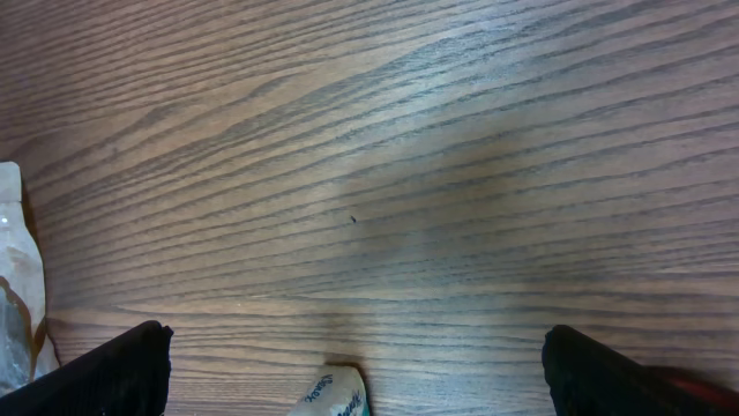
### Depth of the spot at pixel 463,93 from the viewer? (in inches)
6.8

### How far is the spot at pixel 58,227 from where the picture was taken? (in inches)
9.9

### How far does the spot at pixel 711,365 lie from the point of view of this shot? (in inches)
6.8

### Any idea how far the spot at pixel 453,84 is from the spot at pixel 187,229? (in inches)
6.8

### How much distance separates the camera from the spot at pixel 522,307? (in inches)
7.4

